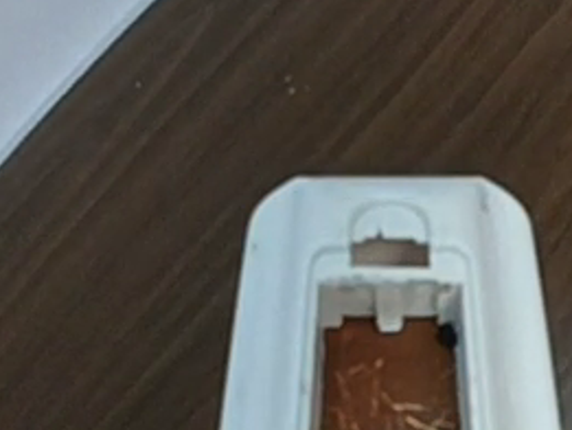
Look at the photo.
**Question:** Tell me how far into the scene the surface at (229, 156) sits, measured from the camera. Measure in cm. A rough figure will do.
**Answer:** 33 centimetres.

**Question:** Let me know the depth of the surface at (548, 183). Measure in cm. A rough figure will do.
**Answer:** 26 centimetres.

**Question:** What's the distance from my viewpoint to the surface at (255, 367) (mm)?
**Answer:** 102 millimetres.

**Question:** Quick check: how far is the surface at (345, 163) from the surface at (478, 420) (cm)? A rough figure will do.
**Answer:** 21 centimetres.

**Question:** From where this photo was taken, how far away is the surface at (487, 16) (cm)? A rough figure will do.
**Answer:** 31 centimetres.

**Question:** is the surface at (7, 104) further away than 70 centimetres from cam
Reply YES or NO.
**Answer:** NO.

